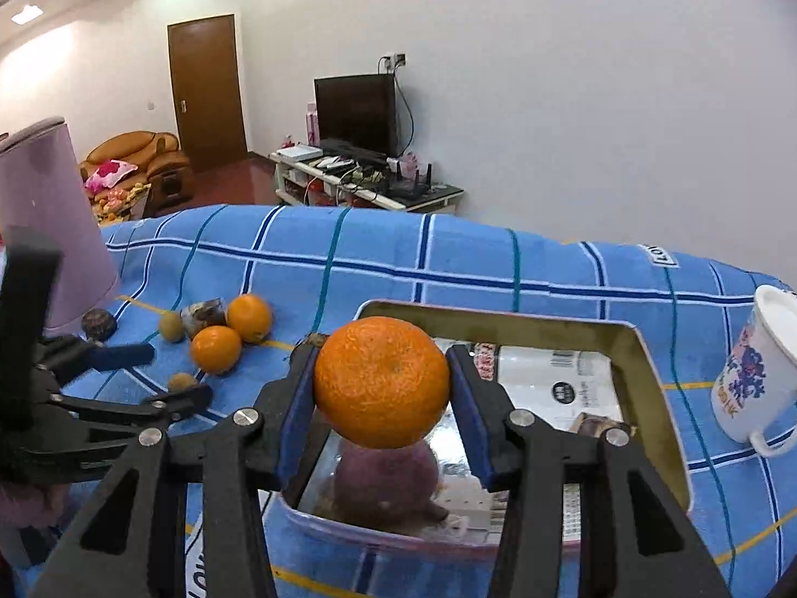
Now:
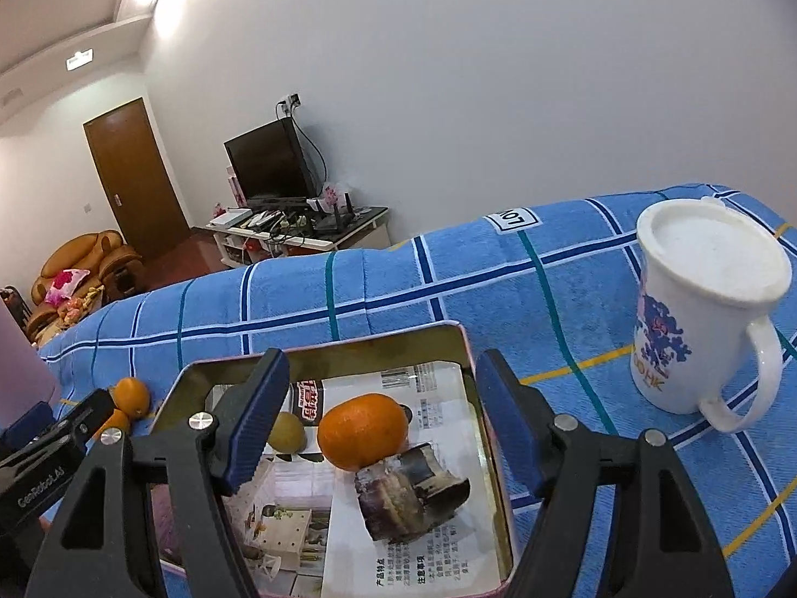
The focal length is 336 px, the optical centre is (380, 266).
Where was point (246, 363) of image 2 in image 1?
[436, 313]
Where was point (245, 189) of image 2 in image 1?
[322, 129]
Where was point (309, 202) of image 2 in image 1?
[389, 161]
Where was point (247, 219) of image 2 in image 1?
[317, 159]
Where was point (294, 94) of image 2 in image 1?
[401, 54]
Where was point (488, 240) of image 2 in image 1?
[643, 266]
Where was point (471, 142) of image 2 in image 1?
[565, 157]
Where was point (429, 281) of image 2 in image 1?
[602, 285]
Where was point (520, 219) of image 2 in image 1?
[664, 257]
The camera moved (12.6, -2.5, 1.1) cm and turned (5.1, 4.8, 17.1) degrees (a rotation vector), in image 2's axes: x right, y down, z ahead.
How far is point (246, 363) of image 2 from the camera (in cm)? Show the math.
Same point in image 1: (436, 313)
Lens distortion: too large to triangulate
Depth by eye: about 21.3 cm
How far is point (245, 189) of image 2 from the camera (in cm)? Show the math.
Same point in image 1: (322, 129)
Lens distortion: too large to triangulate
Depth by eye: about 208.4 cm
